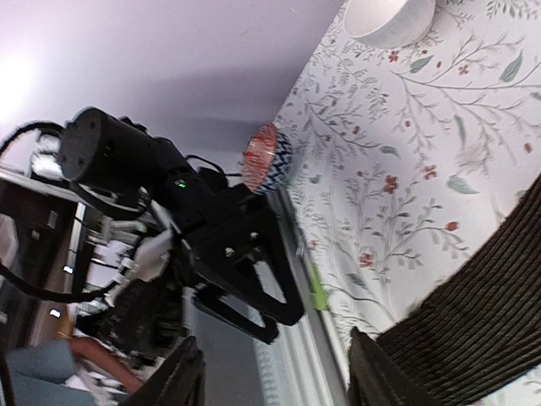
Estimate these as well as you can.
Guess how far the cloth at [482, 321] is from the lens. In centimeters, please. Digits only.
14.0
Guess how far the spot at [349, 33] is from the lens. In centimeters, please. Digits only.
27.3
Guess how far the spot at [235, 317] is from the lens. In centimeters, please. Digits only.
22.4
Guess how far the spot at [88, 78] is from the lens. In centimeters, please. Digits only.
50.2
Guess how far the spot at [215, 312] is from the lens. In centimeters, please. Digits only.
22.4
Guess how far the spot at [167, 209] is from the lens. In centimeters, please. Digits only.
21.4
